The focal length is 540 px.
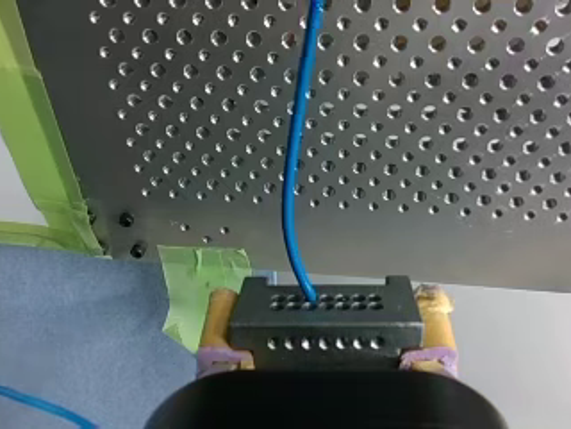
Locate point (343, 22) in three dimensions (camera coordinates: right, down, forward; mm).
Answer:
(31, -102, 287)

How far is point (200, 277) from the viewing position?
1.406 feet

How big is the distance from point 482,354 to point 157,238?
0.277m

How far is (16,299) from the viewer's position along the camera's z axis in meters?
0.505

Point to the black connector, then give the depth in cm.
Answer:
[325,322], 10.7 cm

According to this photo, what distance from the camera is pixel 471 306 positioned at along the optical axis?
0.400 meters

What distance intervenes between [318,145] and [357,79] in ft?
0.160

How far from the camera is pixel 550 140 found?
30.4 cm

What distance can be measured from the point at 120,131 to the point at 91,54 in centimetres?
5.1

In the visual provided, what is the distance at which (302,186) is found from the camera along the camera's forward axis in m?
0.361

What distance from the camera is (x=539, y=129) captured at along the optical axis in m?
0.302

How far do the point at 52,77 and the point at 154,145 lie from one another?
0.070 meters

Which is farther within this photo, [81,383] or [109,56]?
[81,383]

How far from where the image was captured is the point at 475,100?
0.299m

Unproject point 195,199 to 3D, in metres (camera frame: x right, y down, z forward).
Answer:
(-0.063, -0.011, 0.381)

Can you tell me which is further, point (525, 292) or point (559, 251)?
point (525, 292)

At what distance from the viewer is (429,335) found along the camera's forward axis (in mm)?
111

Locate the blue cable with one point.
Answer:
(293, 161)
